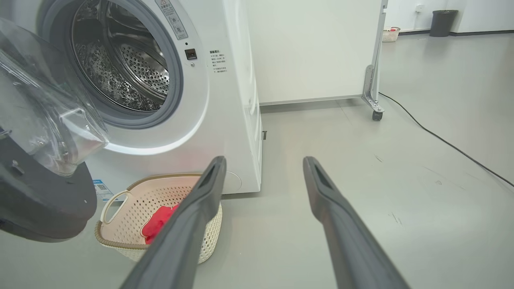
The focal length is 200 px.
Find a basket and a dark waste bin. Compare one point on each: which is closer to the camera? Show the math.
Basket: at (159, 191), depth: about 58.7 cm
Dark waste bin: at (443, 18), depth: about 211.5 cm
Depths: 58.7 < 211.5
Closer to the camera: basket
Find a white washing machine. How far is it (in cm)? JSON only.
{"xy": [191, 63], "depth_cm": 40.9}
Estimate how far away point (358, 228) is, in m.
0.063
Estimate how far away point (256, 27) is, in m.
0.859
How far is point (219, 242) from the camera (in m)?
0.518
